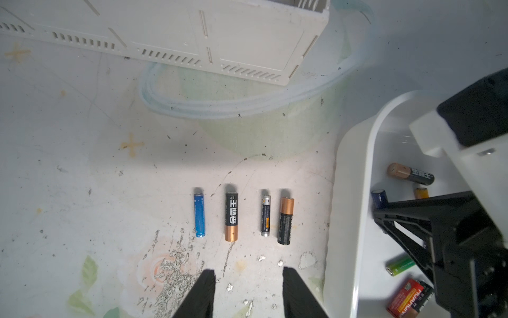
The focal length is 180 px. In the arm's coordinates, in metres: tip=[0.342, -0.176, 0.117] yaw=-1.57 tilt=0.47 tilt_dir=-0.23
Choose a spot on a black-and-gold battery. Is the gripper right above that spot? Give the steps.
Black-and-gold battery: at (286, 201)
Spot straight below the gripper: (238, 217)
Error right in the image ≈ 0.053 m
Error up in the image ≈ 0.015 m
Image right, in the arm's axes = (cos(yaw), sin(yaw)) = (cos(-1.57), sin(-1.57)) = (0.001, -1.000)
Image up, in the arm's axes = (-sin(yaw), cos(yaw)) = (1.000, 0.001)
Move = error right × image right + error up × image up = 0.053 × (0.001, -1.000) + 0.015 × (1.000, 0.001) = (0.015, -0.053) m
New position = tip + move = (0.342, -0.176) + (0.015, -0.053) = (0.357, -0.229) m
Length of the move = √(0.015² + (-0.053)²) = 0.055 m
Lined up (within 0.02 m)? 0.055 ≥ 0.02, so no
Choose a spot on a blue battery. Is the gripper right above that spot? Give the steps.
Blue battery: at (198, 197)
Spot straight below the gripper: (238, 217)
Error right in the image ≈ -0.042 m
Error up in the image ≈ 0.021 m
Image right, in the arm's axes = (cos(yaw), sin(yaw)) = (cos(-1.57), sin(-1.57)) = (0.001, -1.000)
Image up, in the arm's axes = (-sin(yaw), cos(yaw)) = (1.000, 0.001)
Move = error right × image right + error up × image up = -0.042 × (0.001, -1.000) + 0.021 × (1.000, 0.001) = (0.021, 0.042) m
New position = tip + move = (0.342, -0.176) + (0.021, 0.042) = (0.363, -0.134) m
Length of the move = √(0.021² + 0.042²) = 0.047 m
Lined up (within 0.02 m)? 0.047 ≥ 0.02, so no
